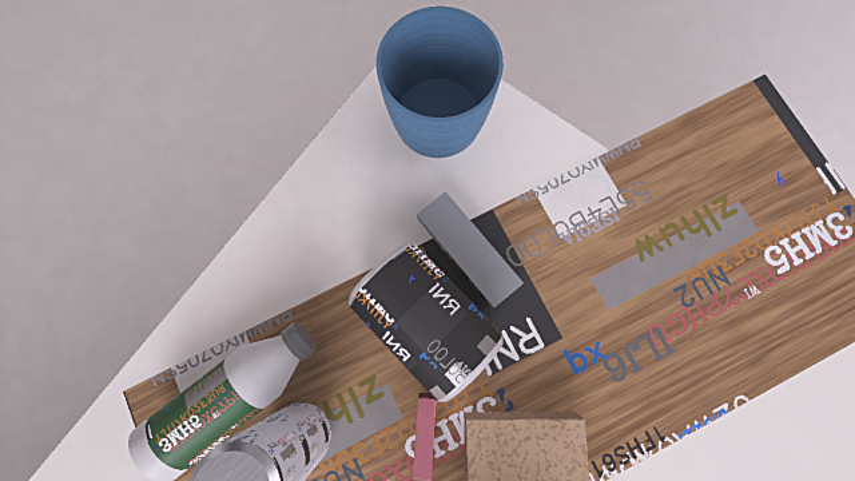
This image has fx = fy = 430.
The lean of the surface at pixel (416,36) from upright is 2°.
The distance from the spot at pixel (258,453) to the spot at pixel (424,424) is 14 cm.
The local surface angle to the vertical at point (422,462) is 90°.
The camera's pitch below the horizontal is 79°.
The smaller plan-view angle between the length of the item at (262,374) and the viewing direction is 55°.
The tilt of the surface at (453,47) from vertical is 4°.
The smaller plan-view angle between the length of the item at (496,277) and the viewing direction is 35°.
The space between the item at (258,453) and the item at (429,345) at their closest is 8 cm.
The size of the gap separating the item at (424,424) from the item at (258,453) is 7 cm.
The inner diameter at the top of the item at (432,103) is 9 cm.
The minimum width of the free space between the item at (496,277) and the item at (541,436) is 9 cm.
